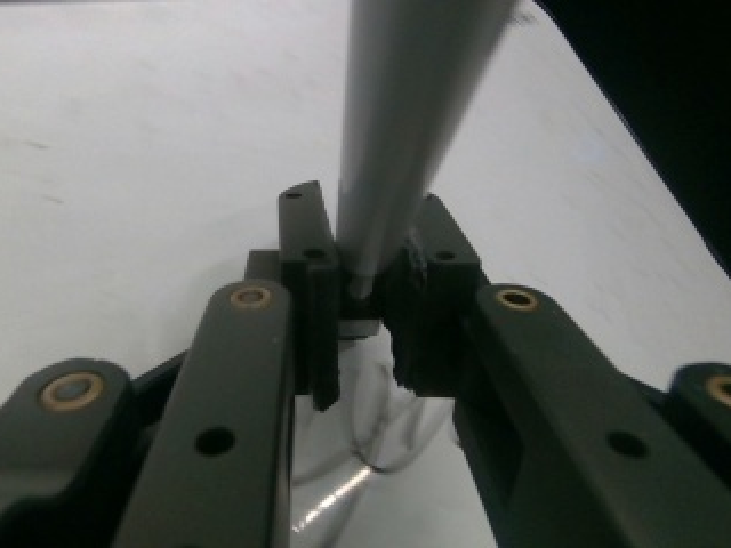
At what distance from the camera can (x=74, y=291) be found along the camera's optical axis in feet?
0.30

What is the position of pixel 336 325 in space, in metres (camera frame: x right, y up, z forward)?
(-0.005, -0.009, 0.086)

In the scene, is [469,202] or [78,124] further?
[469,202]

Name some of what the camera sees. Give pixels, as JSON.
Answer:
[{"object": "grey marker", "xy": [403, 113]}]

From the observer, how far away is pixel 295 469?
0.10m

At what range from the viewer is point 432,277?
0.272ft

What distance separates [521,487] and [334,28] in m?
0.15

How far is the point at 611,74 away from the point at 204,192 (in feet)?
0.73

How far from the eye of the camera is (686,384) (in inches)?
2.62

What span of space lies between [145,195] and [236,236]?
22 millimetres

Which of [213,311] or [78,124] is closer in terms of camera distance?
[213,311]

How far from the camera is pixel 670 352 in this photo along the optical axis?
18.4cm

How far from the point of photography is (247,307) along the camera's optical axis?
7.4cm

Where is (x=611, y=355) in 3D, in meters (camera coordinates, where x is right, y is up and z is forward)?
(0.079, -0.026, 0.167)

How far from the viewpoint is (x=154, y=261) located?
0.333ft

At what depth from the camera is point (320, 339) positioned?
8.6cm

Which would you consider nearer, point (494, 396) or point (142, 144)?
point (494, 396)

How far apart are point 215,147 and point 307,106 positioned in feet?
0.11
